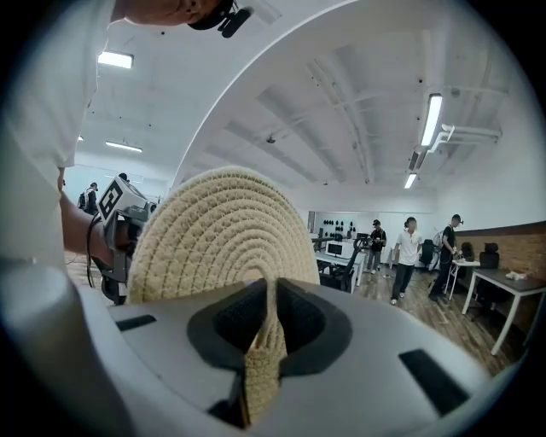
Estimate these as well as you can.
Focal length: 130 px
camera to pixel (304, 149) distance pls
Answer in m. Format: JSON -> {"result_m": 3.82}
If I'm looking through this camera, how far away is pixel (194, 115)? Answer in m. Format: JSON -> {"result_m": 2.44}
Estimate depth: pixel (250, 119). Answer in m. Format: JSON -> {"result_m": 2.70}
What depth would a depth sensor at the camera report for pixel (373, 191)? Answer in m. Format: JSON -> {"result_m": 4.59}
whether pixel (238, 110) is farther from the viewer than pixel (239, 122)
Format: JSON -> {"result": false}
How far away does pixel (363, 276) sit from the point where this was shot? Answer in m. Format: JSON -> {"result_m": 2.94}
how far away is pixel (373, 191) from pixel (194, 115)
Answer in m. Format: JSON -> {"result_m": 6.76}
